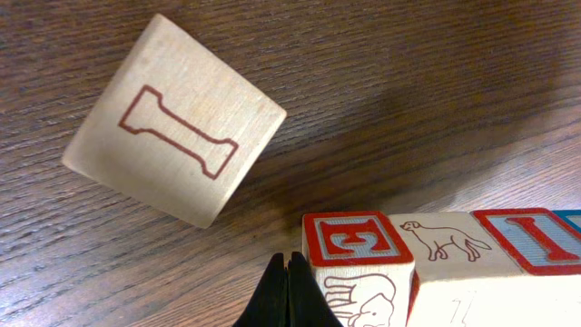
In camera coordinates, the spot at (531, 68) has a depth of 133 mm.
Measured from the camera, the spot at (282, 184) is 102 mm away.
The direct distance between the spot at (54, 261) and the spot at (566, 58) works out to 220 mm.
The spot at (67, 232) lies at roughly 80 mm from the camera.
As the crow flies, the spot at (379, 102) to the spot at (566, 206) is 170 mm.
